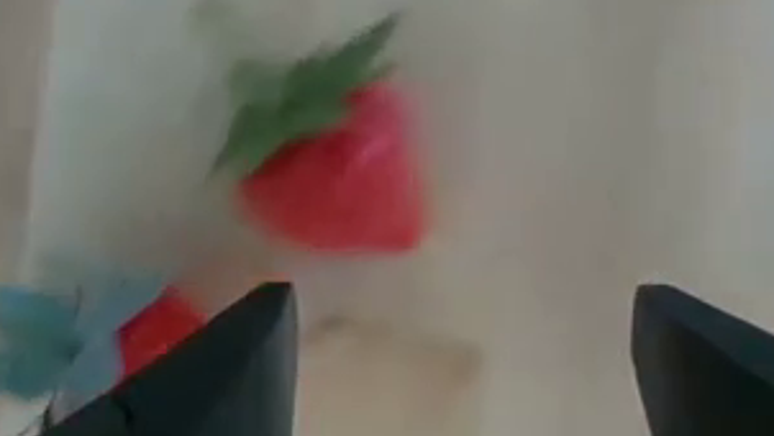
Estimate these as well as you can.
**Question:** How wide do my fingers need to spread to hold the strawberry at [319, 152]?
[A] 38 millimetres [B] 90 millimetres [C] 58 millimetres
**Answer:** A

